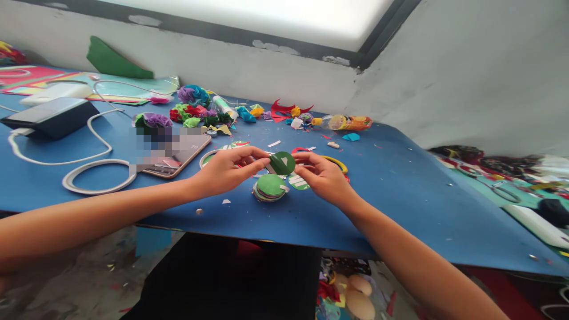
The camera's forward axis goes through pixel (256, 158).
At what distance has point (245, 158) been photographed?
0.222 meters

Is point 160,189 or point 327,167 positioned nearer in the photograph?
point 160,189

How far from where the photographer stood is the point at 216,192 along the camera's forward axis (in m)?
0.176

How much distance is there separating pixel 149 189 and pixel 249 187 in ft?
0.505

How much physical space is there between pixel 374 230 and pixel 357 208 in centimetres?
4.3

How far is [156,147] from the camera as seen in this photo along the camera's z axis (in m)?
0.366

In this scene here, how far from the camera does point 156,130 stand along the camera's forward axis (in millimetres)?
371

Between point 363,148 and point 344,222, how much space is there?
0.324 m

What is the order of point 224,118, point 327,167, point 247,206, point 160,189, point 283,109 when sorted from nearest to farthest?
point 160,189 < point 327,167 < point 247,206 < point 224,118 < point 283,109

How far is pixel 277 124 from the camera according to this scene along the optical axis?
45.6cm

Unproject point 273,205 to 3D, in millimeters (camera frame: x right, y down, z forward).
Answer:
(30, 109, 247)

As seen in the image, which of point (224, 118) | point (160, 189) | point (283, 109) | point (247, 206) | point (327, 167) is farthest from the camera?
point (283, 109)

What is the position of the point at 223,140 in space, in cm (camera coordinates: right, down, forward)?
(-8.4, -6.2, 35.6)

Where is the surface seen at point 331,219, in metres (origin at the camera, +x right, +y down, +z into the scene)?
(0.126, 0.136, 0.236)

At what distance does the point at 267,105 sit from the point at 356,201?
1.714ft

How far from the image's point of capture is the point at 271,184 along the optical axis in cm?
24.0

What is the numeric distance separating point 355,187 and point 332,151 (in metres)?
0.143

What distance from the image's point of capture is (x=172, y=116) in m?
0.374

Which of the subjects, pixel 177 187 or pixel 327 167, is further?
pixel 327 167

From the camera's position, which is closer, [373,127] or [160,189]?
[160,189]

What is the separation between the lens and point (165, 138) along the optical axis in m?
0.376

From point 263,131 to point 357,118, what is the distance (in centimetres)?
31.5

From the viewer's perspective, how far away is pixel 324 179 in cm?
19.6
